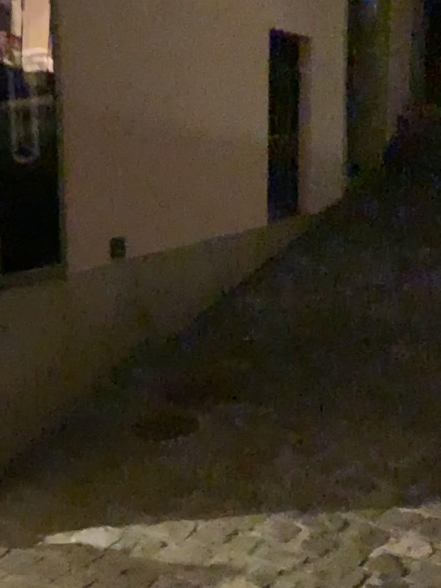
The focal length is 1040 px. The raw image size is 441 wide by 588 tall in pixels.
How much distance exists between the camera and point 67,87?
134 inches

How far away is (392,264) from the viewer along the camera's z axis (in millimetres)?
4972

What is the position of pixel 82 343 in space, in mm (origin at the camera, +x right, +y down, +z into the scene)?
(-480, 173, 3585)

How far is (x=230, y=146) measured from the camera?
191 inches

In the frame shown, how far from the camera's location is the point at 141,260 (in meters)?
4.02

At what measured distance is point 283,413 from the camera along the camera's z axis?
3293 millimetres

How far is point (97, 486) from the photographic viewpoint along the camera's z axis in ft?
9.40

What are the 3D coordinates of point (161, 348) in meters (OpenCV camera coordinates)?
(-0.23, 0.21, 3.99)

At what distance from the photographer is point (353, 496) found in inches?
108

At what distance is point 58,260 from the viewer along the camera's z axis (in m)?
3.40

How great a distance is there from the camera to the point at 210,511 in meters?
2.70
